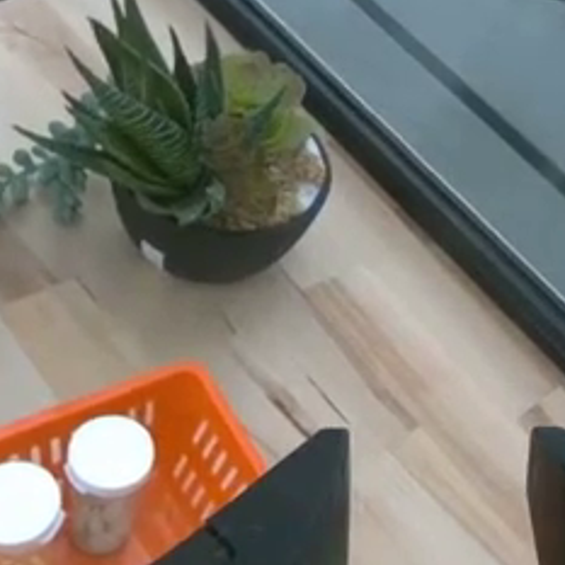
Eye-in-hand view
Prompt: On a slide of this picture viewed from its reverse side, which way from the pill bottle at (107,466) is the potted green plant, left or right?
Response: left

Prompt: Pushing the potted green plant away from the pill bottle at (107,466): right or left, camera view?
Response: right

